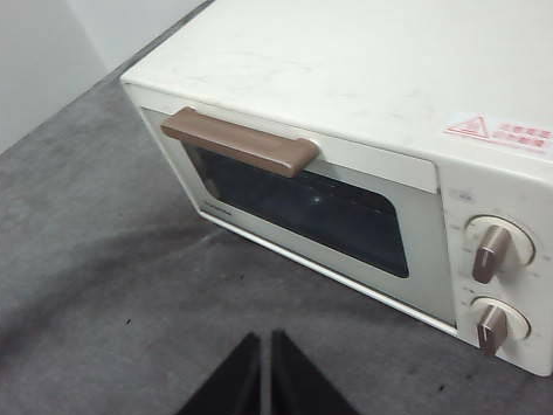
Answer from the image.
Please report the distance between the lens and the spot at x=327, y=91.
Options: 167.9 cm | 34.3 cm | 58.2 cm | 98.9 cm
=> 34.3 cm
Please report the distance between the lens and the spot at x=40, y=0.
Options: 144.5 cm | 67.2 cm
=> 144.5 cm
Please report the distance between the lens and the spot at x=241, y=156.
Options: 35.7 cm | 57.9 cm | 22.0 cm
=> 35.7 cm
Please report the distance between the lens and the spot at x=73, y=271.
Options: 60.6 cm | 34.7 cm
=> 60.6 cm
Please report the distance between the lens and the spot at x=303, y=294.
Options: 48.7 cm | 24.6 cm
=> 48.7 cm
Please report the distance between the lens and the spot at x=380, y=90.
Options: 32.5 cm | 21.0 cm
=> 32.5 cm
